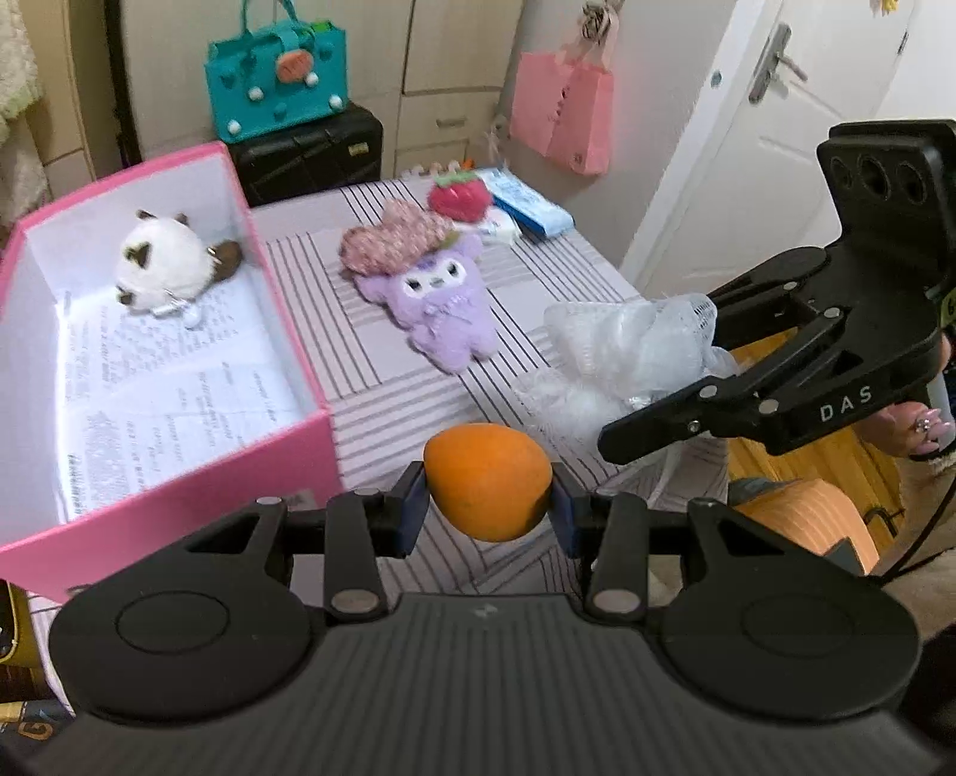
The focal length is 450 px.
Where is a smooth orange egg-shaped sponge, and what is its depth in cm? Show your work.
Location: (489, 475)
Edges: (428, 482), (550, 482)
Size in the image = 550 - 428 = 122 px
Actual size ≈ 3.8 cm
Depth = focal length × actual size / size in the image = 450 × 3.8 / 122 = 14.0 cm
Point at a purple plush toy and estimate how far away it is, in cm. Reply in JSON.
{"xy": [440, 300], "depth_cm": 31.8}
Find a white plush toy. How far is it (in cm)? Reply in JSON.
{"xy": [164, 270], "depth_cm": 26.2}
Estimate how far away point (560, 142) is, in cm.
95.4
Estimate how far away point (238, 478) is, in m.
0.152
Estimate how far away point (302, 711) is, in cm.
3.5
